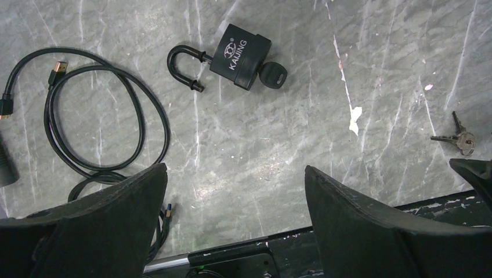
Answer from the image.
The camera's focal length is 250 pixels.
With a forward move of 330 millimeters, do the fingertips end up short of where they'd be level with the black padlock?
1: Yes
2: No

2

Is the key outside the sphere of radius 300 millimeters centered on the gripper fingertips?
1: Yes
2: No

2

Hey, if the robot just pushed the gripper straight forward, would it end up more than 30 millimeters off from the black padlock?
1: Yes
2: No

2

